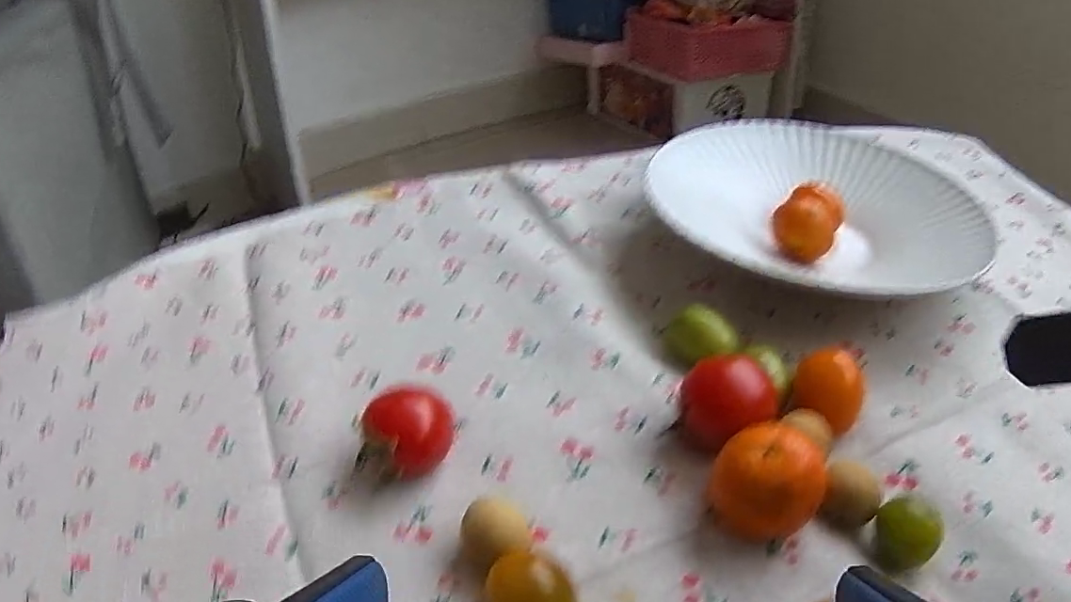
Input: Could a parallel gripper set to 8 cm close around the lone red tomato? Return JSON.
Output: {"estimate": true}
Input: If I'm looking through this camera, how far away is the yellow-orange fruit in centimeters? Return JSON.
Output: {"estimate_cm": 21.4}
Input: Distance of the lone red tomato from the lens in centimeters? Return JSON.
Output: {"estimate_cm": 26.1}
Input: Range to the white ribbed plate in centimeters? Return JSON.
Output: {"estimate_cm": 38.5}
